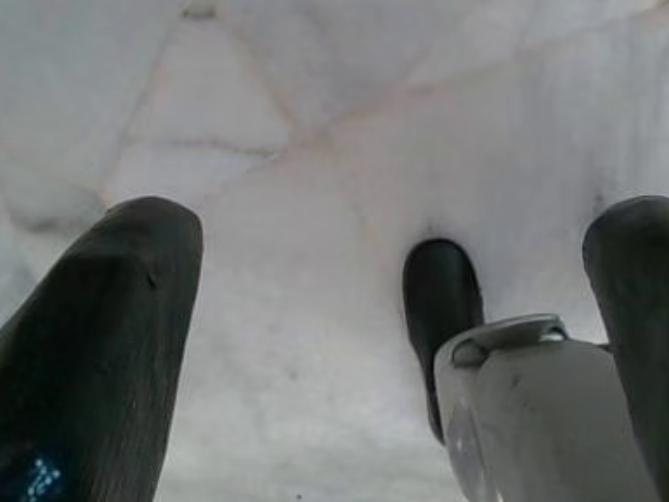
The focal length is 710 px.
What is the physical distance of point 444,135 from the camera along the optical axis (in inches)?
24.92

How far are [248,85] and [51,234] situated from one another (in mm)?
236

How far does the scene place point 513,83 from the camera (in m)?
0.623

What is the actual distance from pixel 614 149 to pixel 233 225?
353mm

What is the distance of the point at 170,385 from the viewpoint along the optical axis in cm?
8.7

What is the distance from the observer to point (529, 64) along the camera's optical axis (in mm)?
620

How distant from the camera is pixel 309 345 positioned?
0.662 meters

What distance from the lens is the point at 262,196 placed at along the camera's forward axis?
65.2 cm

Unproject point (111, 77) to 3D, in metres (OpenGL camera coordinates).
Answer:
(-0.209, 0.164, -0.655)

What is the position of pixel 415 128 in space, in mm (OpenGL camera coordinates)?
(74, 111, -635)

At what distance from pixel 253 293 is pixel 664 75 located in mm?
420

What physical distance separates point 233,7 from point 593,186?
1.205 feet

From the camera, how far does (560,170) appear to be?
62.7 cm

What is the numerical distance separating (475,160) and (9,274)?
0.453 m

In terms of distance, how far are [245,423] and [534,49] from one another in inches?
17.08

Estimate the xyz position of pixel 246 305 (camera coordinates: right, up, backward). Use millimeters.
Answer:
(-80, -50, -663)

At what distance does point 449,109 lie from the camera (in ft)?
2.067

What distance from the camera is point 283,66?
64.0 centimetres
